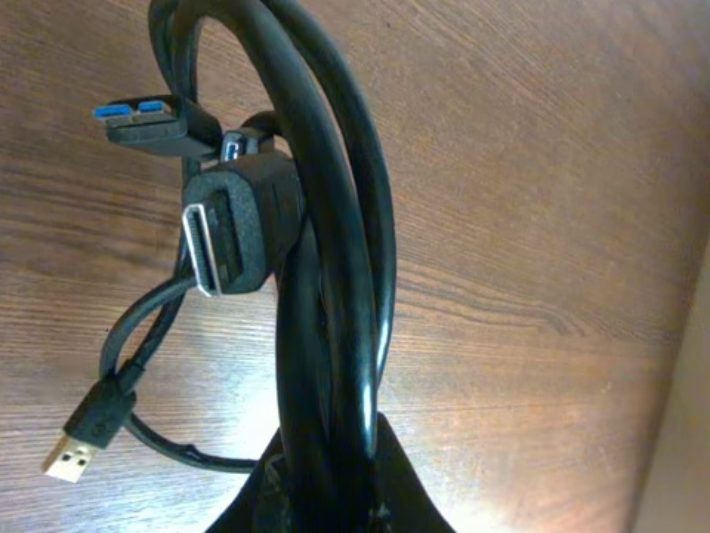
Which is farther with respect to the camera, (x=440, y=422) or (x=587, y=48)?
(x=587, y=48)

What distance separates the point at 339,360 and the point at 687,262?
2.594ft

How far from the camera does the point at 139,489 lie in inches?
8.79

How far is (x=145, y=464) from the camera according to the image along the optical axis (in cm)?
22.3

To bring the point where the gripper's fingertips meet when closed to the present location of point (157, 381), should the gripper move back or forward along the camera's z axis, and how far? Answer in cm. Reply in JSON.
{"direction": "forward", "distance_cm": 12.4}

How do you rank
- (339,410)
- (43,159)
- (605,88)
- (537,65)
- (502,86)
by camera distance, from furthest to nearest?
(605,88) → (537,65) → (502,86) → (43,159) → (339,410)

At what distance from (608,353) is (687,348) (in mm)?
282

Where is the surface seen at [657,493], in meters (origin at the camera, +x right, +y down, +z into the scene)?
(0.467, 0.351, 0.743)

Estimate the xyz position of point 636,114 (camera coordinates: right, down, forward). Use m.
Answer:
(0.296, -0.159, 0.507)

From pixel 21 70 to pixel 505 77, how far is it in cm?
29.9

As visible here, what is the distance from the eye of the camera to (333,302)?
0.233 feet

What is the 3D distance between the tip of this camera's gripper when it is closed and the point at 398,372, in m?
0.238

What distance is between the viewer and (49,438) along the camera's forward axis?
7.65 inches

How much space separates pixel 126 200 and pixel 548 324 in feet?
1.274

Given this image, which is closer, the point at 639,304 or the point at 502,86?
the point at 502,86

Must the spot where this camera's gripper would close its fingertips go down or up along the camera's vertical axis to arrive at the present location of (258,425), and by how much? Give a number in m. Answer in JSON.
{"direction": "down", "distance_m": 0.053}

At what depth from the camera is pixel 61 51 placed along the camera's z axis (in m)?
0.175

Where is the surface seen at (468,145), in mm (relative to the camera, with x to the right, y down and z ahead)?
(78, -84, 335)

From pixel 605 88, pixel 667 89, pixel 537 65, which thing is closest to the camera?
pixel 537 65

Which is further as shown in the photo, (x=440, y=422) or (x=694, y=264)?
(x=694, y=264)

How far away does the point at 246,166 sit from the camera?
85 millimetres

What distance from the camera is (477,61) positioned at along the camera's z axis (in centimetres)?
32.6

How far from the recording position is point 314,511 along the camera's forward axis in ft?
0.210

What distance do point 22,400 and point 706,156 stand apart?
0.821 meters

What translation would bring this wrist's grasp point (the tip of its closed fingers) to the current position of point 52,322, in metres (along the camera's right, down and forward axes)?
(-0.118, -0.012, 0.093)

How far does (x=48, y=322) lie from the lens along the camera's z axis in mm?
187

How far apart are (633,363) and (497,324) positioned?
0.345m
